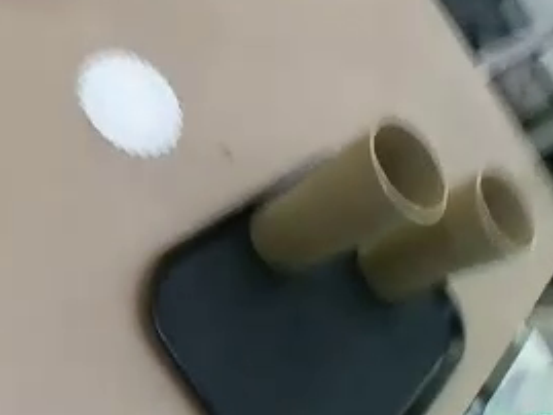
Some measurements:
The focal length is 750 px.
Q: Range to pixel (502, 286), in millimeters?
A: Estimated at 874 millimeters.
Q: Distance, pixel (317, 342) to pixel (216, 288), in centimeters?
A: I get 11.0 centimeters.
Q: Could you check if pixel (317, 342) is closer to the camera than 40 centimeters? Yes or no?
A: no
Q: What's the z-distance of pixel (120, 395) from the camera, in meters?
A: It's about 0.499 meters away.
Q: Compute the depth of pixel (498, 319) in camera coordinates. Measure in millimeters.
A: About 837 millimeters from the camera.
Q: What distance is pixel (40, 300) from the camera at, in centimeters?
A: Roughly 48.9 centimeters from the viewpoint.
